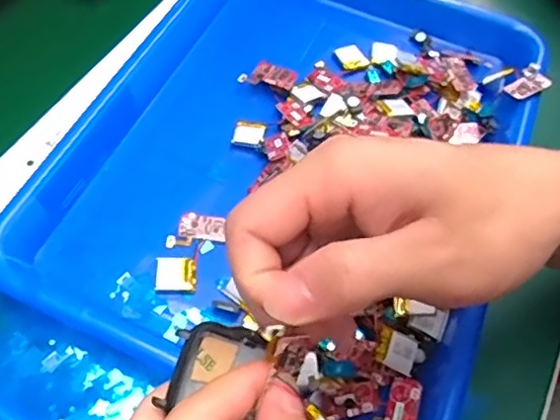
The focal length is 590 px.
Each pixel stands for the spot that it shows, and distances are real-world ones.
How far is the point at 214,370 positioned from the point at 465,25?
0.34 m

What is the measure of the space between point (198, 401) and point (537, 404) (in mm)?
213

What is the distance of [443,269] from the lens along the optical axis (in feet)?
0.60

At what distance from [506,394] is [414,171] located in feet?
0.61

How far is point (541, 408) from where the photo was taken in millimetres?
315

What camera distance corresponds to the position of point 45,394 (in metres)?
0.28

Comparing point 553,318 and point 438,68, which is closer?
point 553,318

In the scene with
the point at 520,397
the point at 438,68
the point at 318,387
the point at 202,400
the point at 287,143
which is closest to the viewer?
the point at 202,400

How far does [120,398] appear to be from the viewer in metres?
0.29

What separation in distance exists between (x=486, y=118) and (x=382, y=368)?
0.606 feet

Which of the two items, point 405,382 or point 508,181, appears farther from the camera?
point 405,382

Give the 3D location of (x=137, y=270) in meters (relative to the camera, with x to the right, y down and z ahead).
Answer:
(-0.079, 0.034, 0.324)

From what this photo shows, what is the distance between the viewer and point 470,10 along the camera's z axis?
1.422 feet

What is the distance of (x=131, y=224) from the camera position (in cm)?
34.3

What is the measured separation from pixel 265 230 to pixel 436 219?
56mm

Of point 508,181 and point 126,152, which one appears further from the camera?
point 126,152

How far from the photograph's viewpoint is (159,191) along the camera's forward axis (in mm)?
360

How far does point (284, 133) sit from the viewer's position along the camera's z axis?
0.37 meters

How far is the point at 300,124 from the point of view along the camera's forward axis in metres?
0.38

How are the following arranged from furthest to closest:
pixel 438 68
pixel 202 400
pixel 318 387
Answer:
pixel 438 68, pixel 318 387, pixel 202 400

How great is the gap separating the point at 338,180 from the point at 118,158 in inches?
8.24

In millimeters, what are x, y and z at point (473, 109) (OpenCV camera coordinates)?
(129, -67, 402)

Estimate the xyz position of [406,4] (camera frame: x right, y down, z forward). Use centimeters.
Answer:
(9.4, -15.3, 44.4)
